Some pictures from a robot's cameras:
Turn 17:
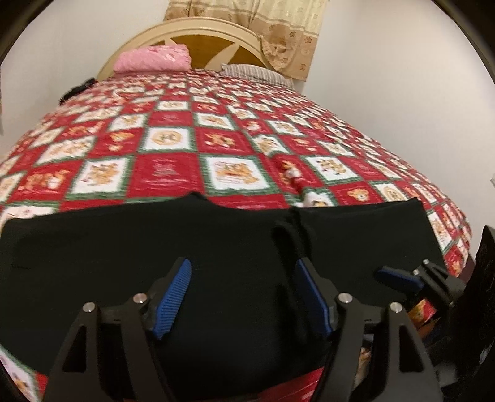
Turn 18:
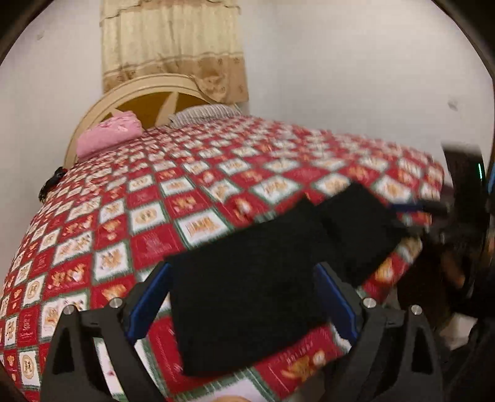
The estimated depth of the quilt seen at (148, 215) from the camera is 14.5 in.
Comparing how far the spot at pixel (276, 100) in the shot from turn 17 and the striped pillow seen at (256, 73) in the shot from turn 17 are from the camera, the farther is the striped pillow seen at (256, 73) in the shot from turn 17.
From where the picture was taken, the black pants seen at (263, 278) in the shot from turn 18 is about 8.5 in away.
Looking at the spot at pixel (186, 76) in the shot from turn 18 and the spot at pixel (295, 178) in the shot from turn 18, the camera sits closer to the spot at pixel (295, 178) in the shot from turn 18.
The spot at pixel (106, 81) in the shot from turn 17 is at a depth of 30.2 in.
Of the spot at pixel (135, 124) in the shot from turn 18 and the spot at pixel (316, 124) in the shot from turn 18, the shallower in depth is the spot at pixel (135, 124) in the shot from turn 18.
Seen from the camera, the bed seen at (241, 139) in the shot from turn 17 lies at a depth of 13.0 in.
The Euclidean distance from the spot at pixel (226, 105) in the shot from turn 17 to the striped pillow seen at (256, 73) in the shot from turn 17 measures 42.3 in.
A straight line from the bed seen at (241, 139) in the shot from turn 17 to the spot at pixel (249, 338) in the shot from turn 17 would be 12.3 in long.
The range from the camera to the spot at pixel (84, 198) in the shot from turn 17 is 6.4 in.
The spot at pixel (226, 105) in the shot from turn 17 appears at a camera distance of 18.8 in.
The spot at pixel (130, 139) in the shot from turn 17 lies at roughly 10.3 in from the camera.
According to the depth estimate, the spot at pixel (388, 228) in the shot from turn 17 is 7.2 in from the camera.
